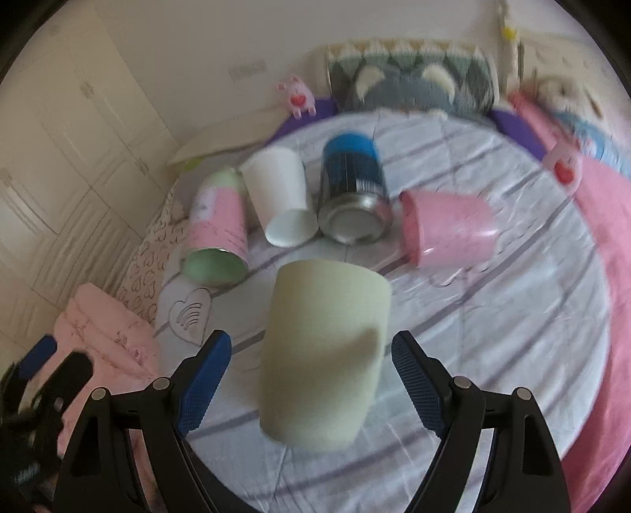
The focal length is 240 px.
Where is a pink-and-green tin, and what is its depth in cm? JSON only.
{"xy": [217, 228], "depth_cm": 20.4}
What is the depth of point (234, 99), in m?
1.155
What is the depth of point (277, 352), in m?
0.123
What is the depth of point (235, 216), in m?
0.226
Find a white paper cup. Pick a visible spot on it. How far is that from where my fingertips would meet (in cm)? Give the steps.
Where the fingertips would meet: pixel (313, 337), depth ≈ 12.9 cm
White paper cup: pixel (282, 197), depth ≈ 20.6 cm
Forward = object depth - fingertip depth = 20.6 - 12.9 = 7.7 cm
Right of the fingertips ≈ -2.6 cm
Down from the fingertips ≈ -10.0 cm
Total distance = sqrt(forward^2 + right^2 + down^2) = sqrt(7.7^2 + (-2.6)^2 + (-10.0)^2) = 12.9 cm
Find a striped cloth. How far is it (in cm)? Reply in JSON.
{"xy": [513, 315], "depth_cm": 13.9}
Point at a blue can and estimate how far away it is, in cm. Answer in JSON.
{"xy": [352, 189], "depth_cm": 17.9}
